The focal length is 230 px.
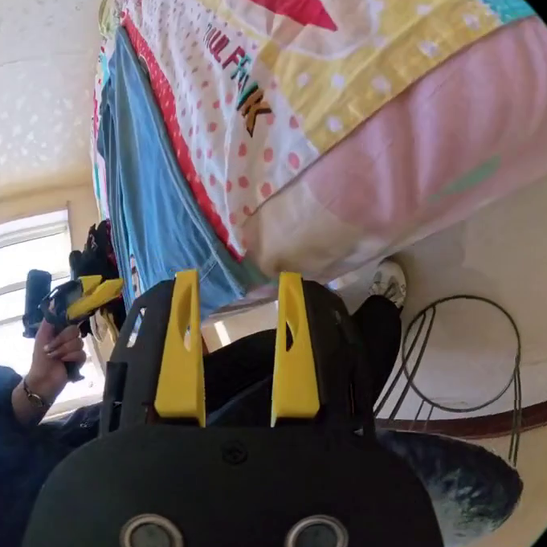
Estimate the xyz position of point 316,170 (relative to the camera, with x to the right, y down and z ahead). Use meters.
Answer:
(0.021, -0.048, 0.101)

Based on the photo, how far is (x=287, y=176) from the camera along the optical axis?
111 mm

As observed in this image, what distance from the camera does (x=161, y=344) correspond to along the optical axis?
7.1 cm

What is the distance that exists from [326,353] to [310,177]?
7.9 centimetres

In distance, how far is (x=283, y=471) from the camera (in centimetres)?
4.0

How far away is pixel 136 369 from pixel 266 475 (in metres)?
0.05

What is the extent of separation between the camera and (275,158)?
0.367 ft

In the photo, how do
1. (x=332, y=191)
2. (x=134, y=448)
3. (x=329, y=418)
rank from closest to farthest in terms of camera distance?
(x=134, y=448) → (x=329, y=418) → (x=332, y=191)

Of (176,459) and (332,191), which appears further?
(332,191)

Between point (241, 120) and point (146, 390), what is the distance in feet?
0.46

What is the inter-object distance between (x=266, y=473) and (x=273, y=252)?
4.62 inches

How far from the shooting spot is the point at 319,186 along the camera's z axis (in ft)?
0.34

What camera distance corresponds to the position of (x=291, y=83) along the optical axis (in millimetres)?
88

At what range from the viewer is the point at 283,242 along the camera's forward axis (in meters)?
0.13

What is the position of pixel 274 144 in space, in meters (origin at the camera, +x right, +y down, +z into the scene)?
(0.002, -0.067, 0.108)

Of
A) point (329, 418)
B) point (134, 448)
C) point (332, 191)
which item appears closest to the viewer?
point (134, 448)

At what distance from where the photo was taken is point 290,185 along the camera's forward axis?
0.11m

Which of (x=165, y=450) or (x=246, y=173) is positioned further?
(x=246, y=173)

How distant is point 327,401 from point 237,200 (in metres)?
0.12

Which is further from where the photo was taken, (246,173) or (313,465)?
(246,173)

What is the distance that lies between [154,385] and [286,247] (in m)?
0.10

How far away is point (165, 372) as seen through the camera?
6.4 cm

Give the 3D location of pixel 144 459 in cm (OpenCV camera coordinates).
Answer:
(-2.8, 4.4, 3.6)
